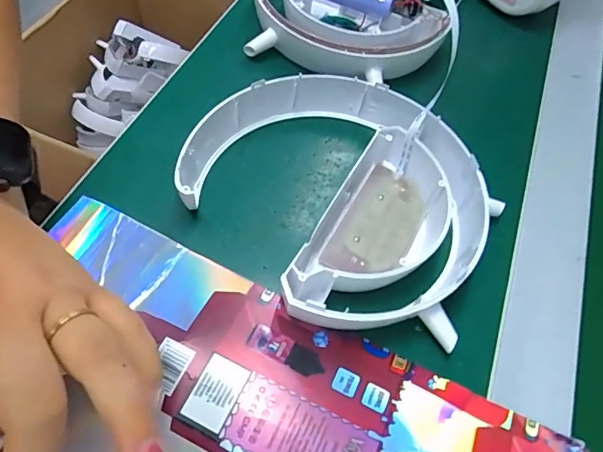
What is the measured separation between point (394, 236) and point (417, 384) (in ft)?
0.26

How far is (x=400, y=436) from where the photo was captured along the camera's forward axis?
210mm

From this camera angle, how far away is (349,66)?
322 mm

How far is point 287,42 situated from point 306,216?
13.5 centimetres

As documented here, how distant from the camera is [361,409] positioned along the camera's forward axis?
21.5 cm

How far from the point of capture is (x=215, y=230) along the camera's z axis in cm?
26.2

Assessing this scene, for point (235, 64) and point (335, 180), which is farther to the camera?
point (235, 64)

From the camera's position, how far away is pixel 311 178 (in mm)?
291

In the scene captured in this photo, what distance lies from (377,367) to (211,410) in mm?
81

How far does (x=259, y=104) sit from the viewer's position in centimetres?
29.5

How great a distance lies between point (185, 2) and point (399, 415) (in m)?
0.92

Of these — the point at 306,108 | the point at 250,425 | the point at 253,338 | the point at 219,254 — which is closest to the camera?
the point at 250,425

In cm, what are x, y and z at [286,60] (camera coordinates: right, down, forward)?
(-1.1, -12.2, 34.5)

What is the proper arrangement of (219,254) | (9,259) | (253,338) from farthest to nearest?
1. (219,254)
2. (253,338)
3. (9,259)

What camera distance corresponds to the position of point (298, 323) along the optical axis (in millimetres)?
238

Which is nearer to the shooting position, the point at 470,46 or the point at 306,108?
the point at 306,108

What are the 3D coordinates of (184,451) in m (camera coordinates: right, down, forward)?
(-0.050, 0.097, 0.201)

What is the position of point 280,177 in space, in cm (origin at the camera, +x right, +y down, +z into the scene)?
(-1.3, -3.0, 29.0)

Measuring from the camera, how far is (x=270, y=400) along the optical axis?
0.21 m

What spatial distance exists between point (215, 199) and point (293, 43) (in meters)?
0.13

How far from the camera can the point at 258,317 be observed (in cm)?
23.6

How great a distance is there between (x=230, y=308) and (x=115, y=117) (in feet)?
2.38

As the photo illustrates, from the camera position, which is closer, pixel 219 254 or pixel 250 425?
pixel 250 425
